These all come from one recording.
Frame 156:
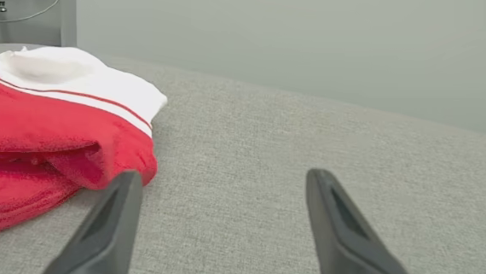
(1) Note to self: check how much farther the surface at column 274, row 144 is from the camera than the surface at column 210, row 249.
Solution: Depth difference is 10.8 cm.
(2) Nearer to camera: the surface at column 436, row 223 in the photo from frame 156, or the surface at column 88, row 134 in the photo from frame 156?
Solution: The surface at column 88, row 134 in the photo from frame 156 is nearer the lens.
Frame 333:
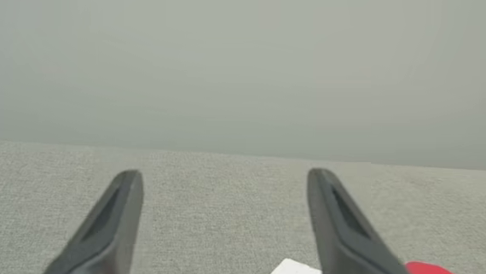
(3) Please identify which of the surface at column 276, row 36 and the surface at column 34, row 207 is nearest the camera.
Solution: The surface at column 34, row 207, it seems.
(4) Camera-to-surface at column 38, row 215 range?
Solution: Somewhere near 32.0 cm.
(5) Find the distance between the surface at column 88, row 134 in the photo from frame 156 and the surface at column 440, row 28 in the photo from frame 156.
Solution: Just about 60.2 cm.
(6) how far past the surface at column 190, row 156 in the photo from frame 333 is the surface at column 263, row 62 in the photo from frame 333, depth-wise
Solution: Looks like 21.5 cm.
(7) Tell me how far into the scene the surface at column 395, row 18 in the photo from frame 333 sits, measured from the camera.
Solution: Looks like 69.7 cm.
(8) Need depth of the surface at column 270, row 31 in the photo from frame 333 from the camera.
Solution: Depth: 67.0 cm.
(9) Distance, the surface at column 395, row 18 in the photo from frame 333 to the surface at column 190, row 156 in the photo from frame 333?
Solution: Best guess: 43.1 cm.
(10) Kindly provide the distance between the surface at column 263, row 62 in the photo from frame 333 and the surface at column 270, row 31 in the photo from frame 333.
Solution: 4.9 cm
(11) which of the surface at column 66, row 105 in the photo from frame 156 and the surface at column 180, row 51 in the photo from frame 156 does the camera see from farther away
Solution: I'd go with the surface at column 180, row 51 in the photo from frame 156.
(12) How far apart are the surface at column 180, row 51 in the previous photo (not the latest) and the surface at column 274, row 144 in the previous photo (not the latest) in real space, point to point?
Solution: They're about 42.2 cm apart.
